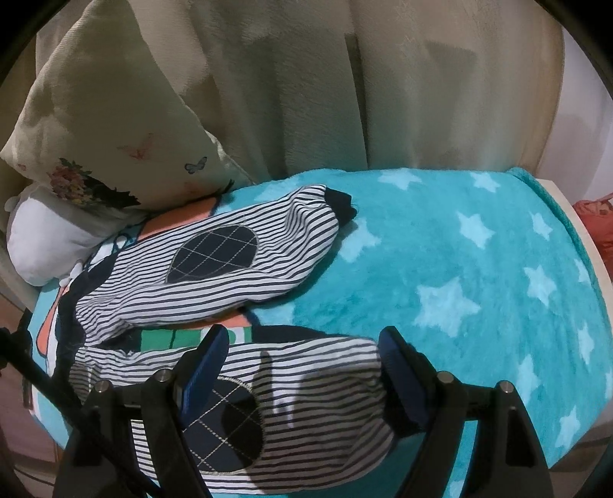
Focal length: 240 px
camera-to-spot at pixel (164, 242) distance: 24.4 centimetres.
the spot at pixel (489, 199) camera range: 22.9 centimetres.
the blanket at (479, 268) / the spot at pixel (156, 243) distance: 35.2 centimetres.
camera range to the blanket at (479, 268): 17.6 centimetres.
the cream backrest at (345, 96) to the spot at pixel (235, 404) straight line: 32.7 centimetres.
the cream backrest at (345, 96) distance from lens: 22.5 centimetres.
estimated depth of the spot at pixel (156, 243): 24.5 centimetres.
